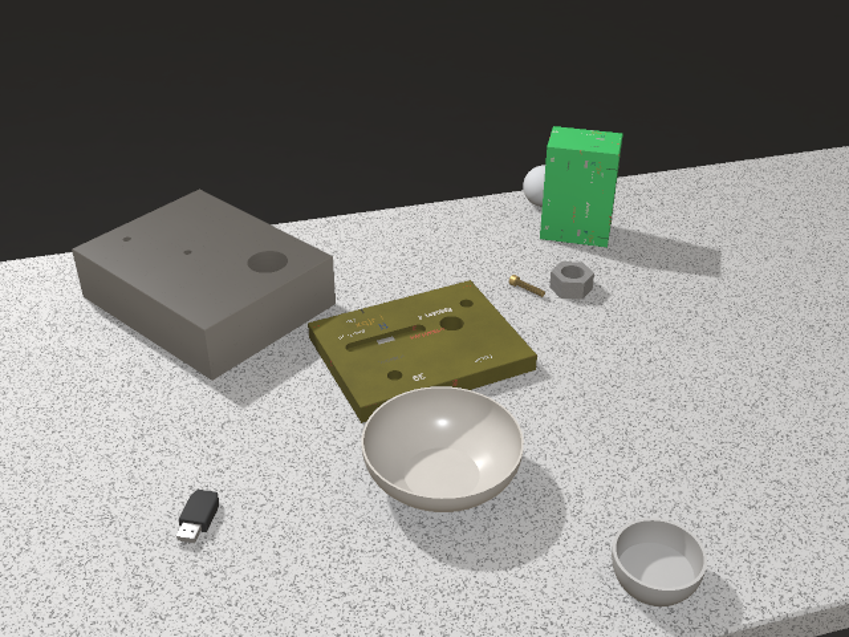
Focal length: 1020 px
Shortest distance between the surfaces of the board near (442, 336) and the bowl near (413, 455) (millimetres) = 22
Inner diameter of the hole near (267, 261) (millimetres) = 33
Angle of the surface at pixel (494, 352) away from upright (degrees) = 90
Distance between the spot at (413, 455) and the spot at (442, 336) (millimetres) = 123
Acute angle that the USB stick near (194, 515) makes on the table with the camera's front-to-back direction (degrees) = 11
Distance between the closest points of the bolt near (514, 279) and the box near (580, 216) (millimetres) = 75
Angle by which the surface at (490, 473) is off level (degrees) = 29
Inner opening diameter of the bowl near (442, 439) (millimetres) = 105
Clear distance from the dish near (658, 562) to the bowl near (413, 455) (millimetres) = 75
